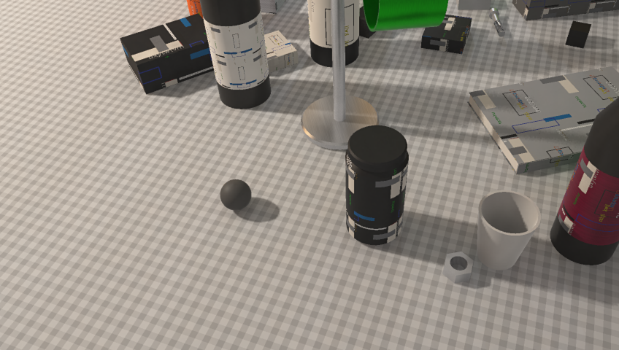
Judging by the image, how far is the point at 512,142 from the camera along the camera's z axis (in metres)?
0.822

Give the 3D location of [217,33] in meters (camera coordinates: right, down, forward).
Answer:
(-0.137, -0.210, 0.845)

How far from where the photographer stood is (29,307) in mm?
693

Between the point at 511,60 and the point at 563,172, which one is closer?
the point at 563,172

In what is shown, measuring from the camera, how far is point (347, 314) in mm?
663

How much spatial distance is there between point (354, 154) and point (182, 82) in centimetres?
47.9

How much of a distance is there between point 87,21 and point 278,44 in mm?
433

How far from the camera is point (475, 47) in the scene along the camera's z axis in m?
1.030

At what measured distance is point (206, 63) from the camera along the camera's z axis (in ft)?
3.295

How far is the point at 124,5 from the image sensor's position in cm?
120.9

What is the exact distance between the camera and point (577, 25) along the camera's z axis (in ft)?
3.298

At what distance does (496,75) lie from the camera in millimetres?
969

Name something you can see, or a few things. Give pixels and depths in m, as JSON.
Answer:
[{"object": "nut", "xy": [456, 273], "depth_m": 0.674}, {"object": "jar", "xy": [376, 184], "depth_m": 0.643}]

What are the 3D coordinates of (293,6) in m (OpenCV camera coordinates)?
(-0.034, -0.345, 1.167)

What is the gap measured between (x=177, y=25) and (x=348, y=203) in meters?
0.526

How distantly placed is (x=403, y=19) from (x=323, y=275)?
1.046ft

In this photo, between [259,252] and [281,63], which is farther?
[281,63]

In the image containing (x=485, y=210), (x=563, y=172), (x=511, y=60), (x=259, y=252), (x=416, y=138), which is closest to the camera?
(x=485, y=210)
